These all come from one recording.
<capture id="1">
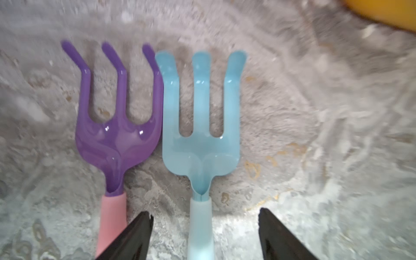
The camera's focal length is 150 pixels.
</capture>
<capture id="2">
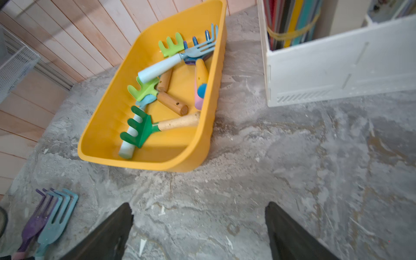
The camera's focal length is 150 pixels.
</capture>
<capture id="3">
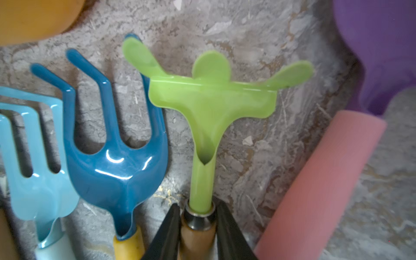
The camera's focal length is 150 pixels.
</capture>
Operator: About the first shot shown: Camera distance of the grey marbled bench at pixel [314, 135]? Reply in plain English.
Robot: I'd say 5.0 inches.
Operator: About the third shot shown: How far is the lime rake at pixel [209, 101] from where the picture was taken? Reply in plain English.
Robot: The lime rake at pixel [209, 101] sits about 3.3 inches away.
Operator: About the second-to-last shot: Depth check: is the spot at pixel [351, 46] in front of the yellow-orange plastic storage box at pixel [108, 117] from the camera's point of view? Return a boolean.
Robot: True
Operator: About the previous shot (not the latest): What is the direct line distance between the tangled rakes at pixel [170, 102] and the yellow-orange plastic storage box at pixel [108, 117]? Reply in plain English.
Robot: The distance is about 5.3 inches.
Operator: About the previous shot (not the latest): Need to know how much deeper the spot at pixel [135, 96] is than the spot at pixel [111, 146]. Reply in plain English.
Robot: It's 1.8 inches deeper.
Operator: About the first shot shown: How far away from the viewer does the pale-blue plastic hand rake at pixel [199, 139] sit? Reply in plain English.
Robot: 4.8 inches or so.
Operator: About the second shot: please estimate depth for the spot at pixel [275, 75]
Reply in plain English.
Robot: The camera is 6.9 inches from the spot at pixel [275, 75].
